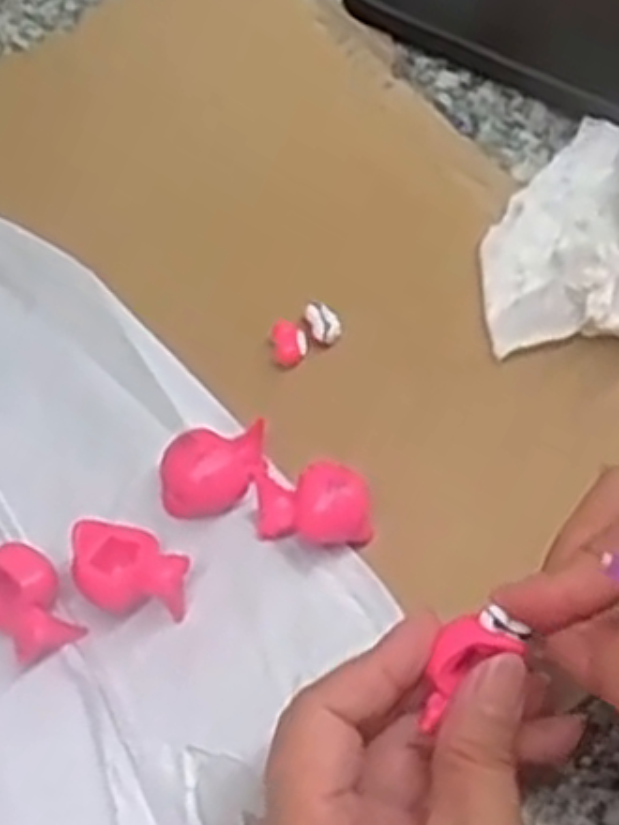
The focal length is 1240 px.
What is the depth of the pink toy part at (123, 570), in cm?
35.0
